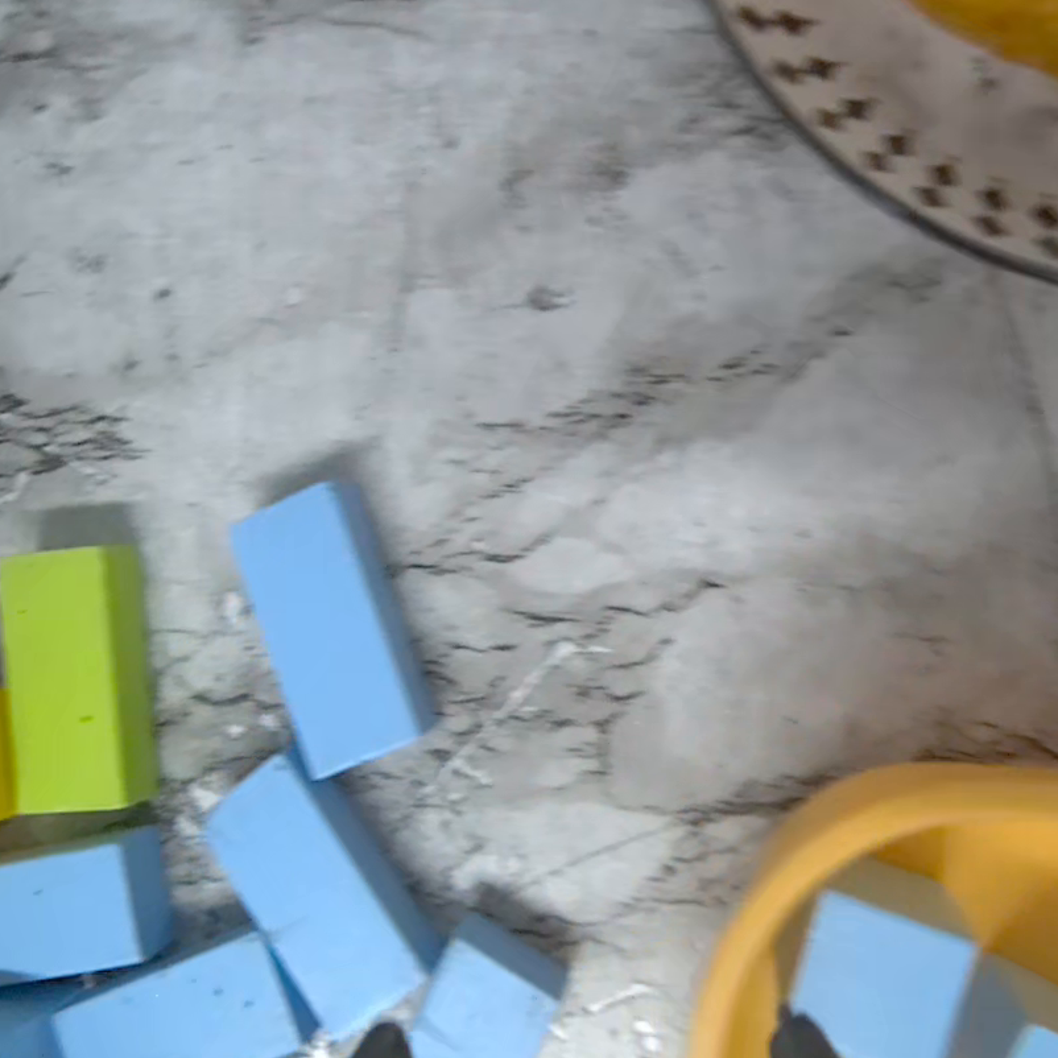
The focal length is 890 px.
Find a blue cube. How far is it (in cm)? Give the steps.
Location: (892, 947)
Opposite edges: (806, 942), (964, 995)
Span in the image = sqrt((964 - 806)^2 + (995 - 942)^2) = 167 px
Actual span ≈ 3.1 cm
Distance = focal length * actual span / span in the image = 890 * 3.1 / 167 = 16.5 cm
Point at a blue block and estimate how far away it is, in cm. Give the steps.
Location: (311, 562)
Opposite edges: (288, 498), (376, 756)
Span in the image = sqrt((376 - 288)^2 + (756 - 498)^2) = 273 px
Actual span ≈ 6.0 cm
Distance = focal length * actual span / span in the image = 890 * 6.0 / 273 = 19.6 cm
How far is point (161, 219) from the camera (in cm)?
22.9
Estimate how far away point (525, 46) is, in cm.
21.4
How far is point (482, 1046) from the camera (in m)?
0.204
